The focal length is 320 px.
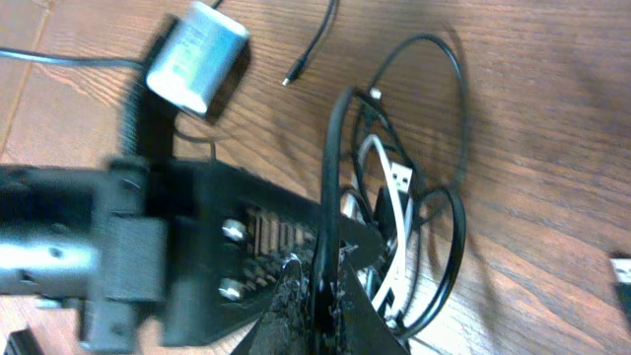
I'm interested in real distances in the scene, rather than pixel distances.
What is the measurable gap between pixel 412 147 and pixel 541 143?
8.0cm

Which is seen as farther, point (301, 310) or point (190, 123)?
point (190, 123)

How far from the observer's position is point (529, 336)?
0.617 feet

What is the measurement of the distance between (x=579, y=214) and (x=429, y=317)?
0.361 ft

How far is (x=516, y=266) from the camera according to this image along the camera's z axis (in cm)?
19.6

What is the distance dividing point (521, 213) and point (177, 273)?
19.9 centimetres

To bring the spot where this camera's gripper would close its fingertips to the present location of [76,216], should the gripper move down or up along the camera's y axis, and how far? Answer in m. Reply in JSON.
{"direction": "up", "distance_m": 0.020}

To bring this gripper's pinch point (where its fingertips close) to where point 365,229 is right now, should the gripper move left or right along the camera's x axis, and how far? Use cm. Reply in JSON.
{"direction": "right", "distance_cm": 2.3}

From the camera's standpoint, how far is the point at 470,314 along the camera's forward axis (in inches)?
8.07

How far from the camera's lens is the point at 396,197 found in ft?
0.72

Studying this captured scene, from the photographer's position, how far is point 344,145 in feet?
0.88

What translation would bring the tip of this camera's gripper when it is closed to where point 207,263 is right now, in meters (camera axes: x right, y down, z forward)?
(-0.036, -0.005, 0.015)

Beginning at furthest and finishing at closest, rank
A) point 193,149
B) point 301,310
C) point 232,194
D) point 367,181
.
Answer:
point 193,149
point 367,181
point 232,194
point 301,310

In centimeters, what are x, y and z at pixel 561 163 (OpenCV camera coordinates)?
(15.1, -0.8, 19.2)

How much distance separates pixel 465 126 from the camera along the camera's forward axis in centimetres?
22.3

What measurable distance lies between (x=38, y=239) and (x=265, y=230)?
0.08 m

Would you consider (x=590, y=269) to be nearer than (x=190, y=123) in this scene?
Yes

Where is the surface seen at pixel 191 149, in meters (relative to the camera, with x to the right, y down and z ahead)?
(-0.140, -0.031, 0.369)

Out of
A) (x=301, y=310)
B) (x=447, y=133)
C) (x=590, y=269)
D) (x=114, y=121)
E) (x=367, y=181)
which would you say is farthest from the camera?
(x=114, y=121)

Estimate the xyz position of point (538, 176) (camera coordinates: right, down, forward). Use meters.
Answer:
(0.141, 0.000, 0.197)

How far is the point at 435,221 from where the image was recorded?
0.736ft

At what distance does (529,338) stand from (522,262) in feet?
0.14

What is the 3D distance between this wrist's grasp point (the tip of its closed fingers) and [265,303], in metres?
0.04

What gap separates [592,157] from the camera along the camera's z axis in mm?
185

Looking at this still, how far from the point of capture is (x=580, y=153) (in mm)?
188

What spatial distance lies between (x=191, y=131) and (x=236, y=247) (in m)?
0.29

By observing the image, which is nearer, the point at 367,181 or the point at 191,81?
the point at 191,81
